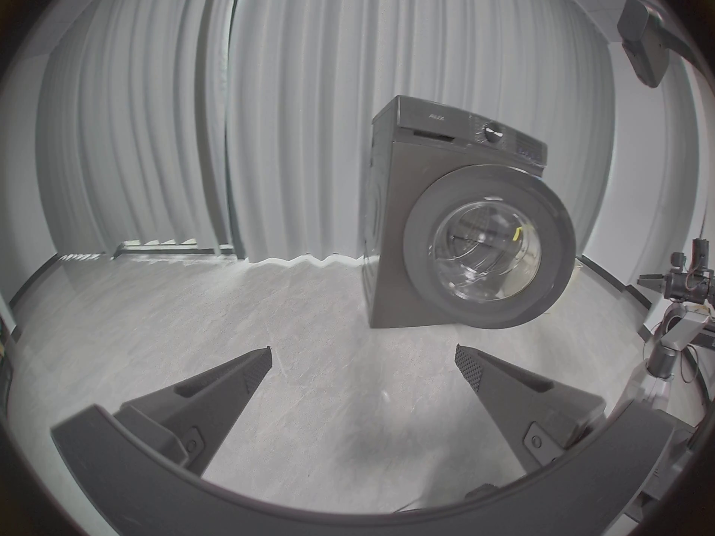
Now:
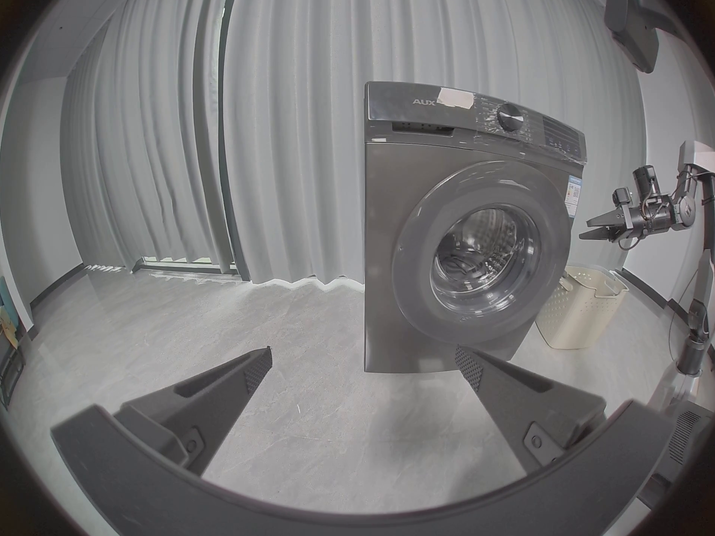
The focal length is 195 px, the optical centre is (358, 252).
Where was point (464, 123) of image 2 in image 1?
[462, 135]
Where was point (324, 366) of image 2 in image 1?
[334, 327]
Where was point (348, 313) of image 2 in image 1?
[346, 283]
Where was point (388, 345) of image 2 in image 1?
[393, 301]
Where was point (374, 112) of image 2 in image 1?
[402, 120]
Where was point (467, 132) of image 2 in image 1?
[462, 141]
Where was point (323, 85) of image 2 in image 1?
[332, 77]
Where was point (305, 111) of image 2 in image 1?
[313, 99]
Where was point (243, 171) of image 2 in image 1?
[247, 151]
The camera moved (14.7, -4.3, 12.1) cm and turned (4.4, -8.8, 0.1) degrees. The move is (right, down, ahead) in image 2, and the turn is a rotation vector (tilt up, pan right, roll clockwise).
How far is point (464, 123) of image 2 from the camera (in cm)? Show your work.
Same point in image 1: (462, 135)
Lens distortion: too large to triangulate
Estimated depth ≈ 30.0 cm
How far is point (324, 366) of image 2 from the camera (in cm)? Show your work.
Same point in image 1: (334, 327)
Lens distortion: too large to triangulate
Estimated depth ≈ 66.6 cm
